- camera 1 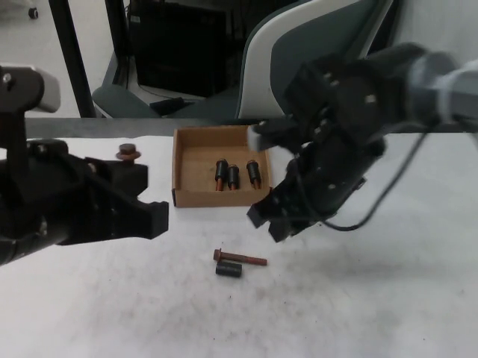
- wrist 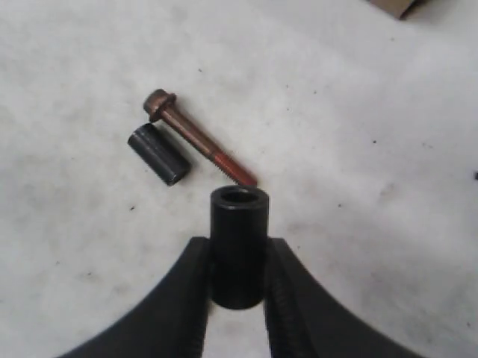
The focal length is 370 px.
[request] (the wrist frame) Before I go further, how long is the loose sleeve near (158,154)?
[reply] 3.4 cm
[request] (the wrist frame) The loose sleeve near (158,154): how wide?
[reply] 1.7 cm
